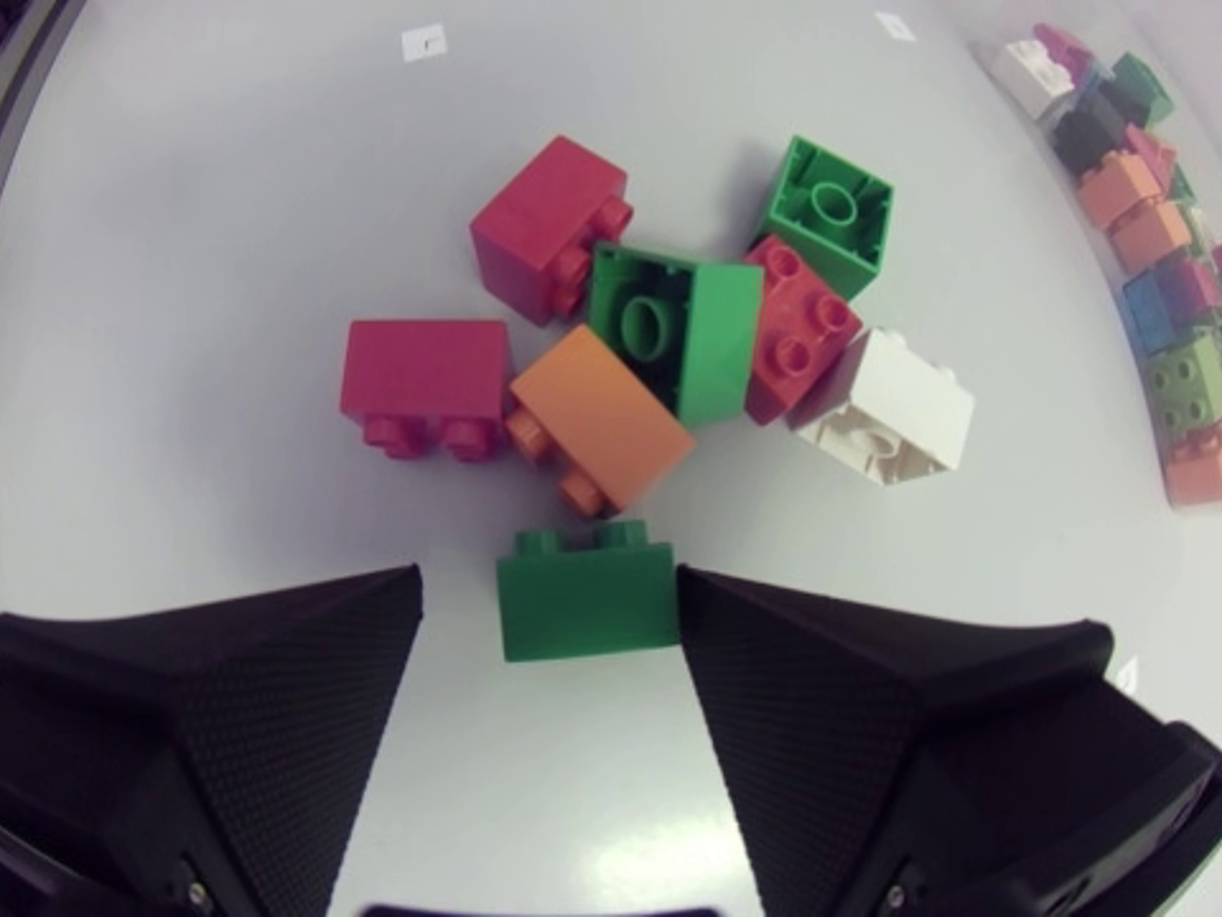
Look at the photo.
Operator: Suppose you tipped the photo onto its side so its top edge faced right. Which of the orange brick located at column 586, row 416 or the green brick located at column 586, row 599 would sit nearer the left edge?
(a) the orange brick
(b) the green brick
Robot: (b) the green brick
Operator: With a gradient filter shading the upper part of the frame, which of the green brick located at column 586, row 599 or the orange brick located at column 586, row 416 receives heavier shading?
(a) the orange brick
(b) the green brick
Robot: (a) the orange brick
